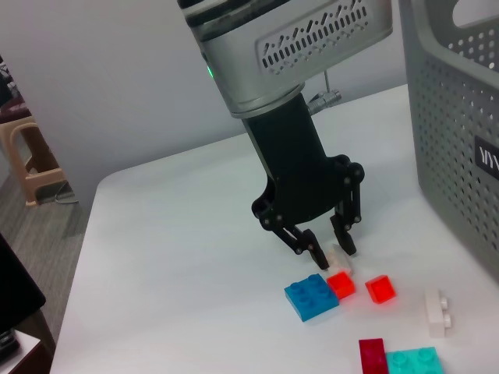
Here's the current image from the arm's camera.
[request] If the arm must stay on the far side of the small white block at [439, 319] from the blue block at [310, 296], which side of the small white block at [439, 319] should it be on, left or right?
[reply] right
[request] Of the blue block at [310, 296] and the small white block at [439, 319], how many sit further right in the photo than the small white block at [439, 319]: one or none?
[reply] none
